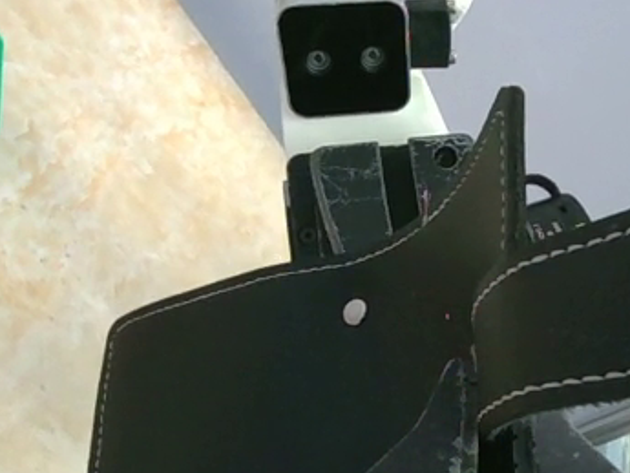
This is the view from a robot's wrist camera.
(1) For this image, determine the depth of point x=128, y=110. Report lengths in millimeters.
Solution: It's 739mm away.
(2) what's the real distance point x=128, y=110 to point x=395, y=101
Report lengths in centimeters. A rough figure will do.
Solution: Just about 50cm.
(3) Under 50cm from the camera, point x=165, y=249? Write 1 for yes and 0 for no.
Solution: 0
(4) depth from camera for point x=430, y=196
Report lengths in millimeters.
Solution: It's roughly 245mm from the lens.
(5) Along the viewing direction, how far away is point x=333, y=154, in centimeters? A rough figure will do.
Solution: That's 26cm.
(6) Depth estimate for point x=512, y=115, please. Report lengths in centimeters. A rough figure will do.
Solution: Around 13cm.
